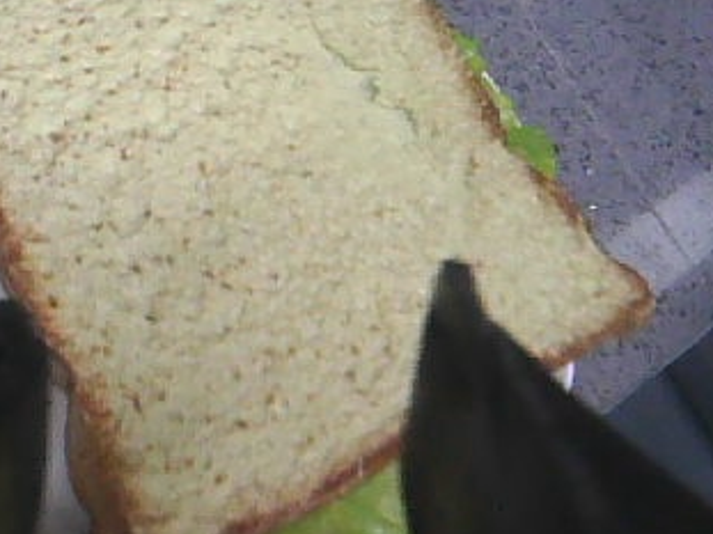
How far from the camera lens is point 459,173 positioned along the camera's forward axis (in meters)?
0.24

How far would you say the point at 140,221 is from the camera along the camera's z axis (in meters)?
0.22

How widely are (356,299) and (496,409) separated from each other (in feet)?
0.38

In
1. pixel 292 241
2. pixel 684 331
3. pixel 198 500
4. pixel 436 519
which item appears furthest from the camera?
pixel 684 331

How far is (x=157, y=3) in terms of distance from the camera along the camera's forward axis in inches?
9.24

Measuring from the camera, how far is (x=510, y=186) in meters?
0.24

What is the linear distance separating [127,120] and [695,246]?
0.21m

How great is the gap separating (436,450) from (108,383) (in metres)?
0.10

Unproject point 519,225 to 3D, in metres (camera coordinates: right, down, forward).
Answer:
(0.033, -0.009, 0.234)

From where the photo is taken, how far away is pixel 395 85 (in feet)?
0.79

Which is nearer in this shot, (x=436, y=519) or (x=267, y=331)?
(x=436, y=519)

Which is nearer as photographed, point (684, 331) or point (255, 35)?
point (255, 35)

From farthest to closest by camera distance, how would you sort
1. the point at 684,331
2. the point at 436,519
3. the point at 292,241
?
the point at 684,331 > the point at 292,241 > the point at 436,519

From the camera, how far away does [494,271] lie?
0.751 ft

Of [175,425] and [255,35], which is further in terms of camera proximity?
[255,35]

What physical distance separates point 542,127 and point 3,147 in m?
0.18

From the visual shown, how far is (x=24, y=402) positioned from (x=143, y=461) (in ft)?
0.32

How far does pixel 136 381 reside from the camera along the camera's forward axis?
204 millimetres

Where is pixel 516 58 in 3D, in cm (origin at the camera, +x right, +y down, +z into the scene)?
(5.0, -6.5, 35.4)

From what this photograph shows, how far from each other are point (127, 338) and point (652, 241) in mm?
200

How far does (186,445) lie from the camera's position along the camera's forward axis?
0.20m

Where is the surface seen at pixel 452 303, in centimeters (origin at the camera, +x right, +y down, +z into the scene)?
(1.0, 0.4, 11.9)

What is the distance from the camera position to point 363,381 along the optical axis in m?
0.21
